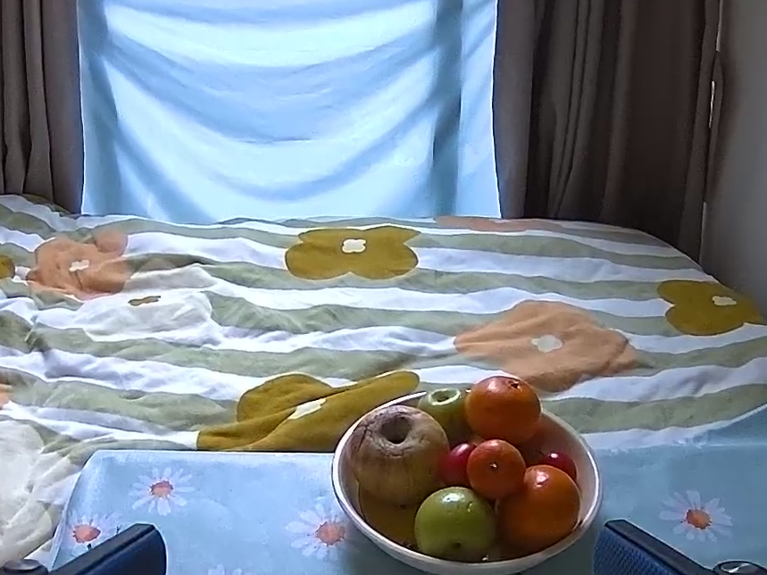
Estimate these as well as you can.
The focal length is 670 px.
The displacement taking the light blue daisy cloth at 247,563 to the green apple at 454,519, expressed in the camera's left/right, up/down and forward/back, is 0.14 m right, 0.04 m up and 0.03 m back.
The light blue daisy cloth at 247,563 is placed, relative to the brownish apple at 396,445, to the left in this shot.
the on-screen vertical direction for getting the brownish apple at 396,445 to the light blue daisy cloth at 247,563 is down
